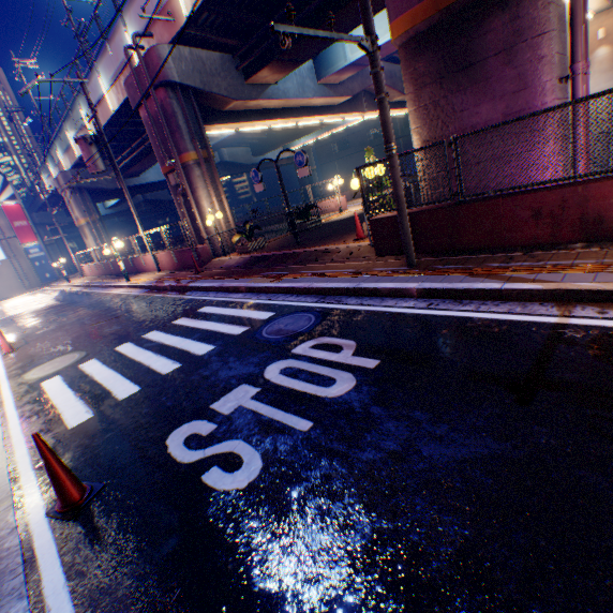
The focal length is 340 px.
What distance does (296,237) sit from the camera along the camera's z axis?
13.4 metres

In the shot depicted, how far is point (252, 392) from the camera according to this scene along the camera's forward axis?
15.0ft

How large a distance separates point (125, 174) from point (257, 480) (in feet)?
116

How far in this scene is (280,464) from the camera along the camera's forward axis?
10.5 feet

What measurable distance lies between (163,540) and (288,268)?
850cm

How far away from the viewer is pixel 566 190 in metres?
5.59

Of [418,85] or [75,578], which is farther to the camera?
[418,85]

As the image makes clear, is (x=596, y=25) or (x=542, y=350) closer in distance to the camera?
(x=542, y=350)

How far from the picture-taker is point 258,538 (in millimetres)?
2556

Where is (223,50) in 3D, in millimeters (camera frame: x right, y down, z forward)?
(-4053, -12513, 16702)

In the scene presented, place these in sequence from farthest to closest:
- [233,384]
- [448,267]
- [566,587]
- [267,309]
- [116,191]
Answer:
1. [116,191]
2. [267,309]
3. [448,267]
4. [233,384]
5. [566,587]

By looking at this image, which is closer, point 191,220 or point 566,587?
point 566,587

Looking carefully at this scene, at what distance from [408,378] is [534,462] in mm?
1515

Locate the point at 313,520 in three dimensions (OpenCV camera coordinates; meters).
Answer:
(0.05, 1.59, 2.57)

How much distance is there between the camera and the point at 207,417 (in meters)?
4.30

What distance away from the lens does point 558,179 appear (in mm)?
5583

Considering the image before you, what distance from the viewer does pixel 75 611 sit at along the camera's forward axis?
2422 millimetres

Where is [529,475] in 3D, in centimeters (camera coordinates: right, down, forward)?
(159, 120, 243)

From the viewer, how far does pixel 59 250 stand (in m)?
52.1

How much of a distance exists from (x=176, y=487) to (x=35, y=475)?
2162 mm

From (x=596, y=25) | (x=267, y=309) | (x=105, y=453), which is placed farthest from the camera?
(x=596, y=25)

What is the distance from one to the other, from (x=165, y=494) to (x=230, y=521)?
86cm

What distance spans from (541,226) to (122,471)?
731cm
